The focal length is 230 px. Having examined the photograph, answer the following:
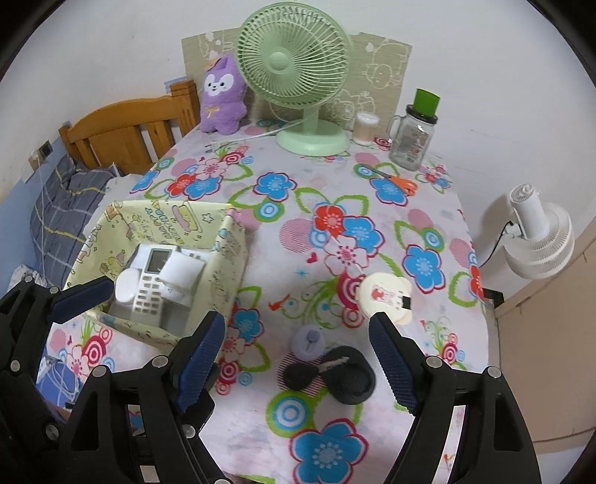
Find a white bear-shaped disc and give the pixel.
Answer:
[384, 298]

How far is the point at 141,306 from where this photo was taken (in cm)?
23.1

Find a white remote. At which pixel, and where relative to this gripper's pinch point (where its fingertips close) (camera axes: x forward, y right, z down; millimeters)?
(151,287), offset (117, -184, 4)

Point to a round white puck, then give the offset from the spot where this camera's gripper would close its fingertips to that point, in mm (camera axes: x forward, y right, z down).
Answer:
(127, 285), offset (118, -230, 4)

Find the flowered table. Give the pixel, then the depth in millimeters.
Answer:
(328,417), 200 millimeters

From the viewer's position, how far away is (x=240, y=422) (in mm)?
193

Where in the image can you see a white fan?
(540, 238)

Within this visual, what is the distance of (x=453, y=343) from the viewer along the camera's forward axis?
242 mm

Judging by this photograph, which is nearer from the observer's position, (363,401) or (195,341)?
(195,341)

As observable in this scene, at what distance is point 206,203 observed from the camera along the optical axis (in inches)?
9.10

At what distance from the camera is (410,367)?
0.068 meters

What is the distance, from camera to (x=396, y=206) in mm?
377

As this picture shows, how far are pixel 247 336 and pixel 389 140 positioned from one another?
1.889 feet

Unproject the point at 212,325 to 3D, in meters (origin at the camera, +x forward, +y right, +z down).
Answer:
(0.099, -0.039, 0.033)

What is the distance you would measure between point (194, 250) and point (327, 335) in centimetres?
20.6

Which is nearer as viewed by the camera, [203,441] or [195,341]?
[195,341]

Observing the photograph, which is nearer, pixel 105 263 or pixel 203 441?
pixel 203 441

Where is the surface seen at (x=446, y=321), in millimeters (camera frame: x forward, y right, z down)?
(260, 208, 92)

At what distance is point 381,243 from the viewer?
1.078 feet

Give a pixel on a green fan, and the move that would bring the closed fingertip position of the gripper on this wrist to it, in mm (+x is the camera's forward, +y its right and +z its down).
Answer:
(298, 75), offset (151, 3, -321)

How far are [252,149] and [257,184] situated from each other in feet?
0.428

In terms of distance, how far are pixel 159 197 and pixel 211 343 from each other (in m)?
0.389

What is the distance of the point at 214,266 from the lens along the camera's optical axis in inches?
7.59
